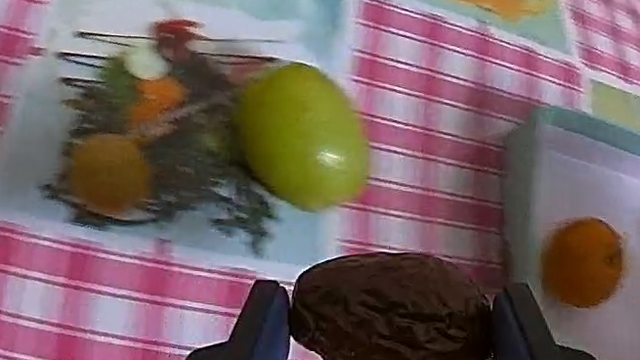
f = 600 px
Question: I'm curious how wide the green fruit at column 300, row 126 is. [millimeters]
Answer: 40

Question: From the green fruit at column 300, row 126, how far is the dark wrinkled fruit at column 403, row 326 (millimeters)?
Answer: 87

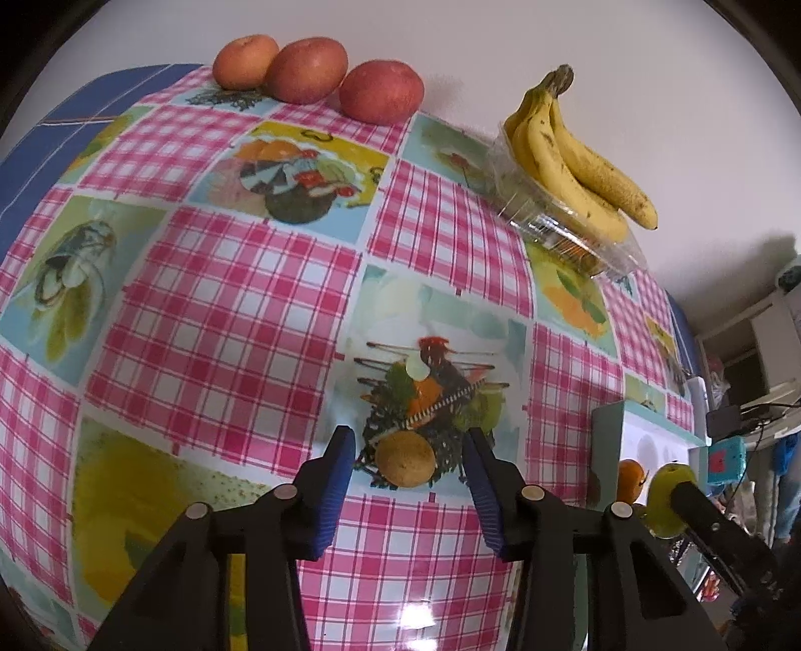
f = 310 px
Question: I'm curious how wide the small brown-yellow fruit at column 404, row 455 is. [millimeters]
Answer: 24

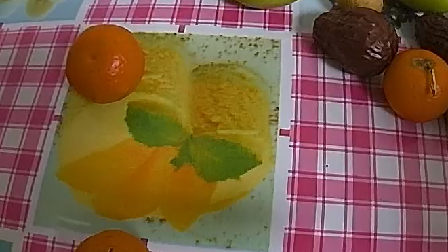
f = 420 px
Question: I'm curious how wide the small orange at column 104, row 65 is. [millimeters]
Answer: 38

